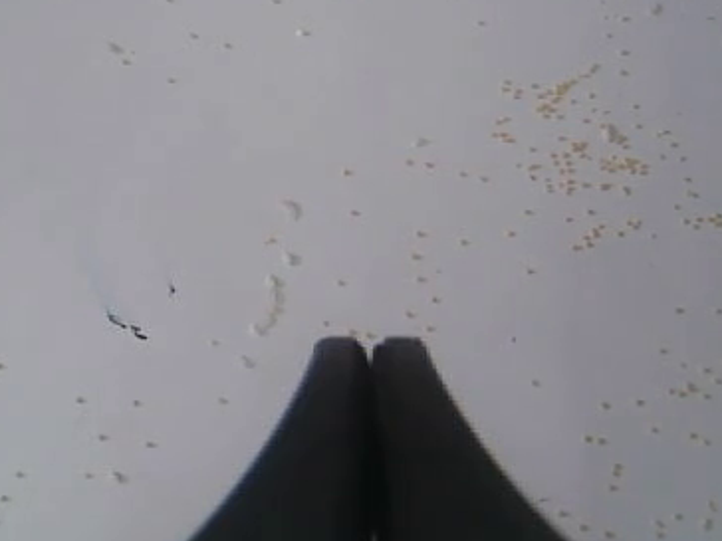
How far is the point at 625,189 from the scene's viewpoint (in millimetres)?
307

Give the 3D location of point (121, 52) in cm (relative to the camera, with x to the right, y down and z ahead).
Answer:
(-7.8, -7.1, 31.4)

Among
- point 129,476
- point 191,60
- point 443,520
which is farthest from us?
point 191,60

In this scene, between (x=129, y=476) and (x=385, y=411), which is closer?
(x=385, y=411)

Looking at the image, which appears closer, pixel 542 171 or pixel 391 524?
pixel 391 524

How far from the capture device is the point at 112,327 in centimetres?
29.8

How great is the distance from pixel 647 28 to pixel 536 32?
3.7cm

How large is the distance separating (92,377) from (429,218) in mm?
112

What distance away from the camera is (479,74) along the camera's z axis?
12.35 inches

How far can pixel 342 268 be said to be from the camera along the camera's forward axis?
0.991 ft

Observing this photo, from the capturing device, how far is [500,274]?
0.992ft

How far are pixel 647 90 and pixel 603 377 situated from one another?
0.306ft

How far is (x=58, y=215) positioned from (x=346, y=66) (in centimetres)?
10.2

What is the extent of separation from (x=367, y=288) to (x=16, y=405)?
0.108 metres

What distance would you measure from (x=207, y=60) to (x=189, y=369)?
3.90 inches

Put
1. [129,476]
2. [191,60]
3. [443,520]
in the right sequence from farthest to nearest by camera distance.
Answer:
[191,60]
[129,476]
[443,520]

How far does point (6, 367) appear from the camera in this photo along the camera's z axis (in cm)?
29.6

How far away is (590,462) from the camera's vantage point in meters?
0.293

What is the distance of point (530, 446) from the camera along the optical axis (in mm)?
294

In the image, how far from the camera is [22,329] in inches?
11.72

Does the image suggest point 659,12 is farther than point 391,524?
Yes

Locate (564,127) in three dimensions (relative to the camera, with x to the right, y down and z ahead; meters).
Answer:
(0.065, -0.046, 0.311)

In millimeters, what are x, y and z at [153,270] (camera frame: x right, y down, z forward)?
(-64, 0, 301)
